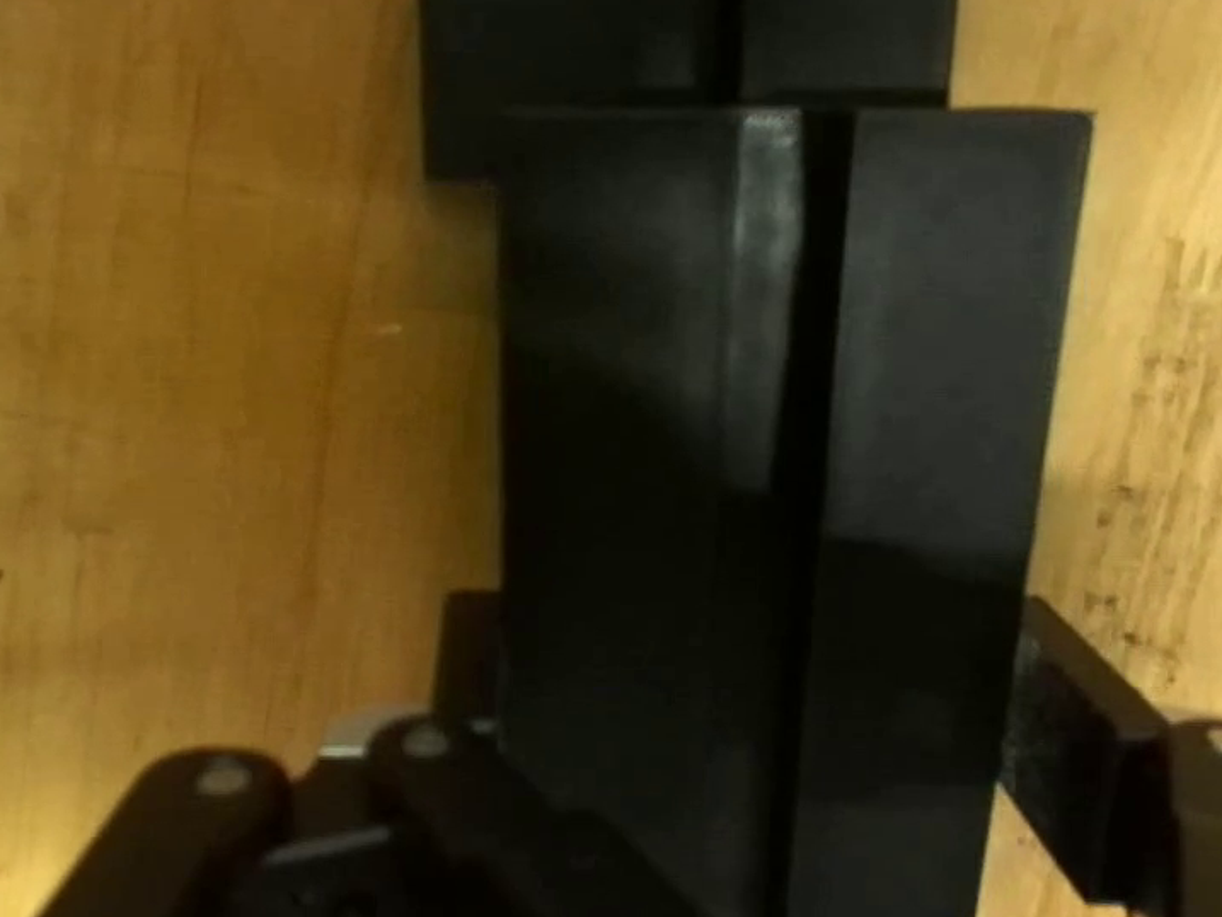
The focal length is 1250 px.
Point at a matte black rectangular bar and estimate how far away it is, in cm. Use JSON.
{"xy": [962, 215], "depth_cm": 12.8}
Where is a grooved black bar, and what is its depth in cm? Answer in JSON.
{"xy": [651, 195], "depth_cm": 12.6}
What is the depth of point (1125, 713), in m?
0.130
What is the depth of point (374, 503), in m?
0.176
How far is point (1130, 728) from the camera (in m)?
0.128
